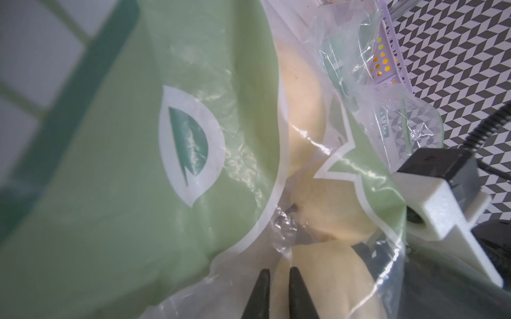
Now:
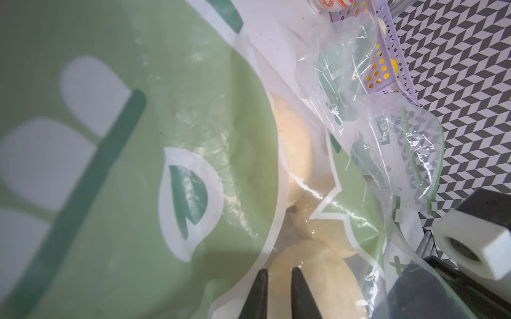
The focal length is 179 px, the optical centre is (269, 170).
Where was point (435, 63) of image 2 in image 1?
[432, 66]
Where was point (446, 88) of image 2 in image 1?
[442, 90]
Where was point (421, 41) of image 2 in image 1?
[418, 44]
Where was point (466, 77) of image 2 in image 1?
[461, 80]
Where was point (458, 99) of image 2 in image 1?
[453, 101]
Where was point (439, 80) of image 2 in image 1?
[435, 83]
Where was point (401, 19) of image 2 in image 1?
[399, 23]
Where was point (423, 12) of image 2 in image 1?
[420, 17]
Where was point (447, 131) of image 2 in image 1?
[442, 132]
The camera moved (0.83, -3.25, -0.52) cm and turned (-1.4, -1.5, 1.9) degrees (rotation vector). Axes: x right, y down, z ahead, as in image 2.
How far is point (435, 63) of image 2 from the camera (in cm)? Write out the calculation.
In image 1: (432, 66)
Lens distortion: small, but non-square pixels can throw off triangulation
Estimated depth ≈ 56.7 cm
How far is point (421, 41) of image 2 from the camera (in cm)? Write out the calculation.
In image 1: (418, 44)
Lens distortion: small, but non-square pixels can throw off triangulation
Estimated depth ≈ 58.8 cm
